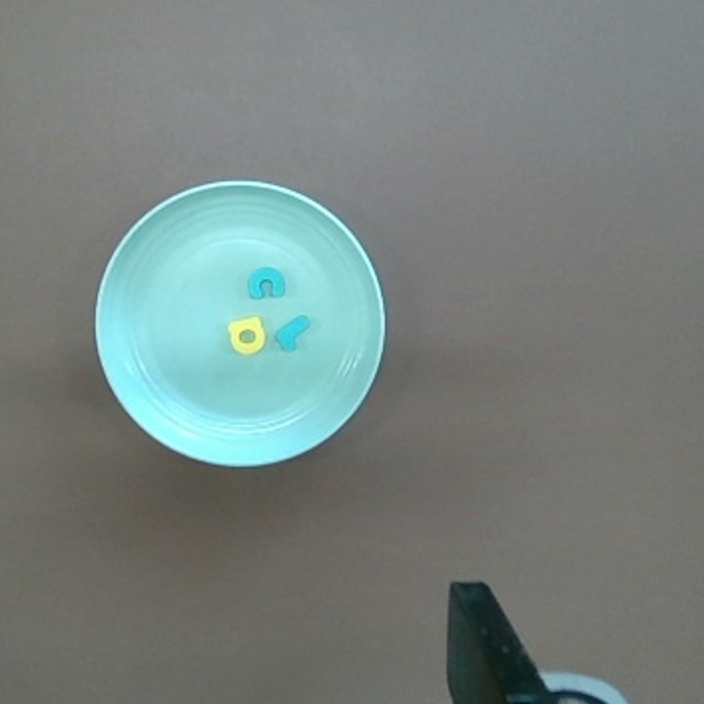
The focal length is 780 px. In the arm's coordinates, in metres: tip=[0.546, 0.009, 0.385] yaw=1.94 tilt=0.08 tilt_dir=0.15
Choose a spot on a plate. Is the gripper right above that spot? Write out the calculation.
Plate: pixel (240, 308)
Where the gripper would land: (266, 303)
Gap right in the image: about -0.019 m
Gap up in the image: about -0.003 m
Image right, in the arm's axes = (cos(yaw), sin(yaw)) = (cos(1.94), sin(1.94)) = (-0.361, 0.933)
Image up, in the arm's axes = (-sin(yaw), cos(yaw)) = (-0.933, -0.361)
Move = gap right * image right + gap up * image up = -0.019 * (-0.361, 0.933) + (-0.003) * (-0.933, -0.361) = (0.010, -0.017) m
New position = tip + move = (0.546, 0.009) + (0.010, -0.017) = (0.556, -0.008) m
Distance to move = sqrt(0.010^2 + (-0.017)^2) = 0.01972 m
Lined up (within 0.02 m)? 0.01972 < 0.02, so yes
